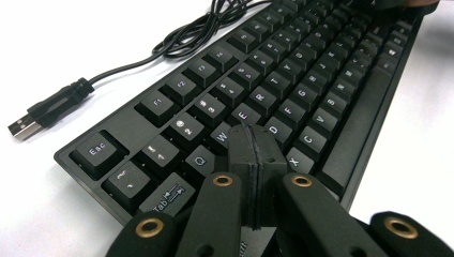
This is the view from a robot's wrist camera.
Operator: Tell me how wide the USB plug near x=53, y=108 is.
Robot: ~0.013 metres
Operator: Out of the keyboard and the USB plug near x=53, y=108, which one is the farther away?
Robot: the keyboard
Operator: If I drew a straight line from the USB plug near x=53, y=108 to the keyboard near x=297, y=75, how long would it be?
Robot: ~0.152 metres
